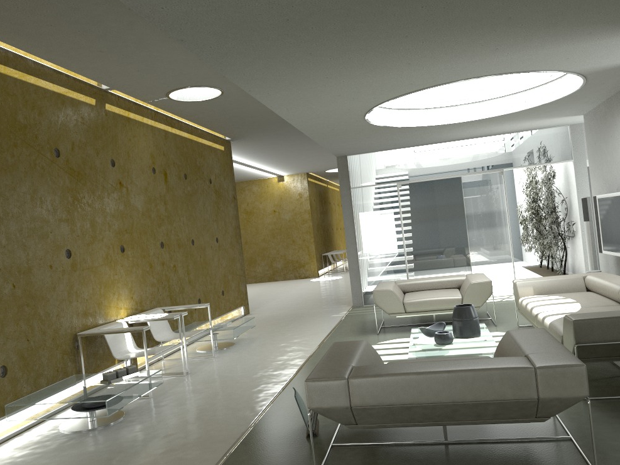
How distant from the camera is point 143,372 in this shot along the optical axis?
198 inches

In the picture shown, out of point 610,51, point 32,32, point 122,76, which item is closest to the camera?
point 32,32

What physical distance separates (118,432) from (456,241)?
22.0 ft

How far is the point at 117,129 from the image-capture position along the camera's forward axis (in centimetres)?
663

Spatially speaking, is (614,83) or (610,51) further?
(614,83)

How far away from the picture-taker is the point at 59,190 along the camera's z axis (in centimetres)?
546

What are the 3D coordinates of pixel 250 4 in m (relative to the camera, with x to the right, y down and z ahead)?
(-0.33, -1.28, 3.13)

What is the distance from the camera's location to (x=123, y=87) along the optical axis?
21.1 ft

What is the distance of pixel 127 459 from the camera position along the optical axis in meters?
3.76

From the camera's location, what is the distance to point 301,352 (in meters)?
6.57

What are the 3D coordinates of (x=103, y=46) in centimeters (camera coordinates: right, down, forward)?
(-190, -171, 512)

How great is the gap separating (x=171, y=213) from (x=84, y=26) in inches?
138

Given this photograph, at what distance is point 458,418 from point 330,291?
9.80m

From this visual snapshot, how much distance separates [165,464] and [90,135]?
3843 millimetres

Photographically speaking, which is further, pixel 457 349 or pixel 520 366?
pixel 457 349

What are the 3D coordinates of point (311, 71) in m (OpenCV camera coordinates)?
(0.02, -1.32, 4.57)

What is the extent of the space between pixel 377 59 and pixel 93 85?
3459 mm

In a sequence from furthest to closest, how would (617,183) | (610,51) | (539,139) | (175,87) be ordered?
(539,139), (617,183), (175,87), (610,51)

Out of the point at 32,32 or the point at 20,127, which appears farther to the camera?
the point at 20,127

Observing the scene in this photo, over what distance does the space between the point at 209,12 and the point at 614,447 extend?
3.36 m

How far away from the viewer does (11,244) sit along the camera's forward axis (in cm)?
474

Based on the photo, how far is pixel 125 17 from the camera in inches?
179

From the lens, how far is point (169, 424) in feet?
14.5
